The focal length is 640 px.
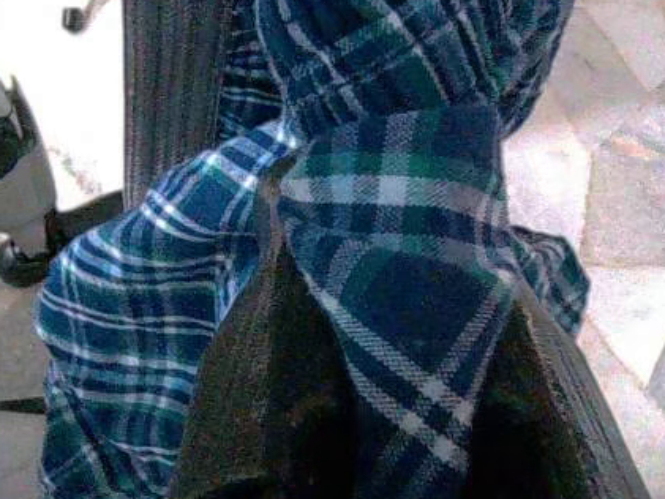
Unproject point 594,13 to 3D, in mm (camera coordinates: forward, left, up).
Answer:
(903, -377, 339)

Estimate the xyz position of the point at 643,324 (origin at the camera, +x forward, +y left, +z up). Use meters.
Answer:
(0.772, -0.367, -0.088)

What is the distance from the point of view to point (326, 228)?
0.224 ft

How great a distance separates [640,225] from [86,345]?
0.812 meters

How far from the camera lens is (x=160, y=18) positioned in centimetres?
11.3

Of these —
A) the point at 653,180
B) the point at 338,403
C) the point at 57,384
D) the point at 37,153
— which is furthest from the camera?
the point at 653,180

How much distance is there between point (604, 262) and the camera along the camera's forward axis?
0.792 metres

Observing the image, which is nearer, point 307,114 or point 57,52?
point 307,114

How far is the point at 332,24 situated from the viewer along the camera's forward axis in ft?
0.232

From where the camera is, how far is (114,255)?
11.5cm

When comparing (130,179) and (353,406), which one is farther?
(130,179)

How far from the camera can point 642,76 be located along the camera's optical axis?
87.5cm

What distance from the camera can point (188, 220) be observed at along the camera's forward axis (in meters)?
0.107

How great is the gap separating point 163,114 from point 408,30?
0.246ft

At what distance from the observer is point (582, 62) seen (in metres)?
0.878

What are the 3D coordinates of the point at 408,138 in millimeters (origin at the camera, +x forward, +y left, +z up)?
(67, -8, 12)

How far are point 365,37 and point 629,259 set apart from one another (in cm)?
81.0

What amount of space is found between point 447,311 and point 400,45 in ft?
0.097

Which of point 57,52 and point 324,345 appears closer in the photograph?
point 324,345

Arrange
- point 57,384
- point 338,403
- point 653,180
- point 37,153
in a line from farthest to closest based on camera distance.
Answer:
point 653,180 > point 37,153 > point 57,384 > point 338,403

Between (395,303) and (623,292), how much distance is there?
0.800 meters

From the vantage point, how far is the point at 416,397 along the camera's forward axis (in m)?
0.061

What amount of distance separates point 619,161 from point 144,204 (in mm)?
835
